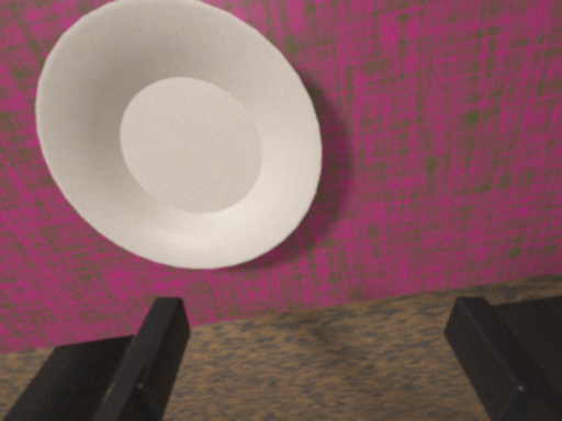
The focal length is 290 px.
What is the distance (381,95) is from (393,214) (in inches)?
2.98

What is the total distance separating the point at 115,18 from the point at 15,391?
2.043m

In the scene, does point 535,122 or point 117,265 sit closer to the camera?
point 535,122

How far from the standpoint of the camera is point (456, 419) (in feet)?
5.328

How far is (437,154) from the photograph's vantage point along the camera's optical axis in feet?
0.561

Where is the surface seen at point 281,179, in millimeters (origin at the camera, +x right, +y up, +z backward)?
(0, 18, -165)

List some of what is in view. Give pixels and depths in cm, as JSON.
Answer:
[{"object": "plate", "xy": [178, 132], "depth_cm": 15.8}]

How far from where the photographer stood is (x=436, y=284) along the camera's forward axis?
0.730ft

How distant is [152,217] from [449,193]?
7.32 inches

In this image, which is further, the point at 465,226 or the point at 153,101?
the point at 465,226

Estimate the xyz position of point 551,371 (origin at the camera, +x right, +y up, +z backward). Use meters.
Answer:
(0.865, -0.514, -0.933)

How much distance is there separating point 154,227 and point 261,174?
74 millimetres

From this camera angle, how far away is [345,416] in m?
1.589

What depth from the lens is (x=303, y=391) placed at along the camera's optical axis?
57.75 inches

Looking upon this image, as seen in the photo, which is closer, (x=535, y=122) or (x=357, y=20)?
(x=357, y=20)

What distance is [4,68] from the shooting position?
0.478 ft

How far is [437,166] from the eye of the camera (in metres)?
0.175

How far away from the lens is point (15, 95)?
0.152 m
